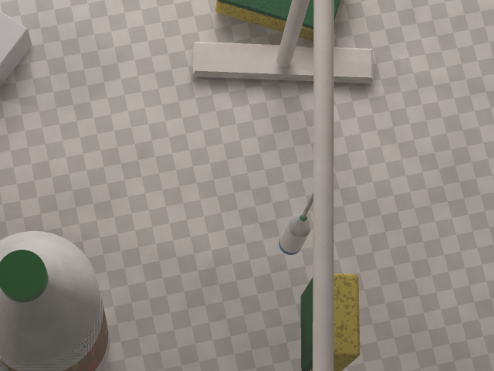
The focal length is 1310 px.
Along the camera's viewing axis, the bottle at x=49, y=306 is 83.0 centimetres out.
Measured from the camera, the marker at x=295, y=234 is 98.9 centimetres away.
The marker at x=295, y=234 lies at a distance from the bottle at x=49, y=306 of about 23.0 centimetres.
The estimated distance from the surface at x=258, y=21 to the surface at x=306, y=29 is 4.5 centimetres.
Measured from the camera, the surface at x=258, y=21 is 117.2 centimetres away.
The surface at x=272, y=194 appears at a camera distance of 114.4 centimetres.
As the crow flies, the surface at x=106, y=1 to the surface at x=62, y=224 is 20.7 centimetres.
Of the surface at x=294, y=343 and the surface at x=35, y=279, the one farther from the camera is the surface at x=294, y=343.
